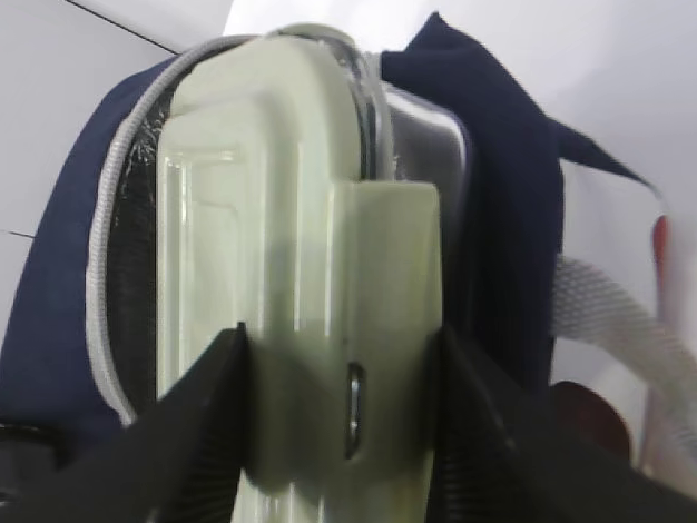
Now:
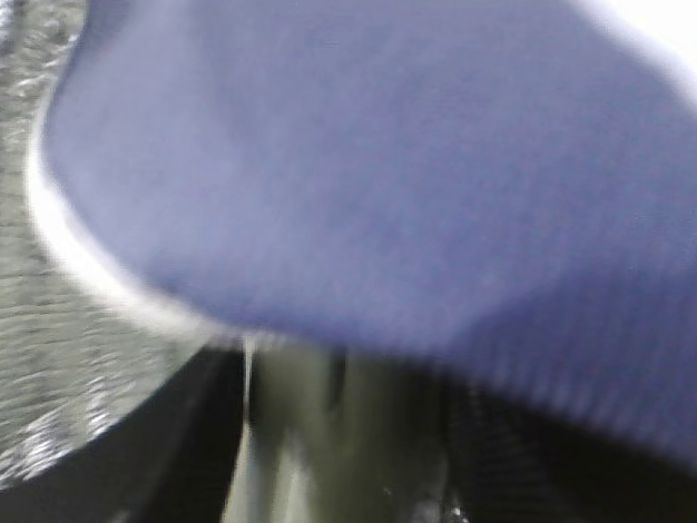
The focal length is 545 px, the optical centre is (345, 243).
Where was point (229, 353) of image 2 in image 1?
on the gripper
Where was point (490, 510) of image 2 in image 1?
on the gripper
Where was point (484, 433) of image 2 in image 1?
on the gripper
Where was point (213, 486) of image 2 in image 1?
on the gripper
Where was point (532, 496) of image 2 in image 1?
on the gripper
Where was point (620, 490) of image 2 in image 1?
on the gripper
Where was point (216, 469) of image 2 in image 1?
on the gripper
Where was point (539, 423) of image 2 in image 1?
on the gripper
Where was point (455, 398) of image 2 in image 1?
on the gripper
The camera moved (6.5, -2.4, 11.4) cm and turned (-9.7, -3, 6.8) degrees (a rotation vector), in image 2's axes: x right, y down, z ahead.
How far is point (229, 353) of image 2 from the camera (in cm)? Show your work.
Same point in image 1: it moves with the camera, so can't triangulate
Depth ≈ 10.1 cm
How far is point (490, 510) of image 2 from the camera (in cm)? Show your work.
Same point in image 1: it moves with the camera, so can't triangulate
Depth ≈ 7.6 cm
